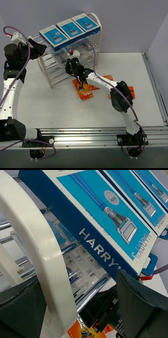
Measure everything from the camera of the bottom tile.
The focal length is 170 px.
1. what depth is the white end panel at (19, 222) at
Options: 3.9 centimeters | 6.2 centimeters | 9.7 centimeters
9.7 centimeters
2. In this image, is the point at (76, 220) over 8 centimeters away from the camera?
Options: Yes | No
Yes
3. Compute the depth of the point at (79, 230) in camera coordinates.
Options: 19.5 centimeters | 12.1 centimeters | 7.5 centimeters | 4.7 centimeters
19.5 centimeters
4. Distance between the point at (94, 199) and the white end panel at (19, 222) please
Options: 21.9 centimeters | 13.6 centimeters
13.6 centimeters
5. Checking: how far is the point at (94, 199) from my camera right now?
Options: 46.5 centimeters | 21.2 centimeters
21.2 centimeters
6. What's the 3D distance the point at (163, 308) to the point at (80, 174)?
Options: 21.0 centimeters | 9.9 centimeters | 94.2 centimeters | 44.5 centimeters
21.0 centimeters
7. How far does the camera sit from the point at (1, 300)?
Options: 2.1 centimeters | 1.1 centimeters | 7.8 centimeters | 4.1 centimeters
7.8 centimeters
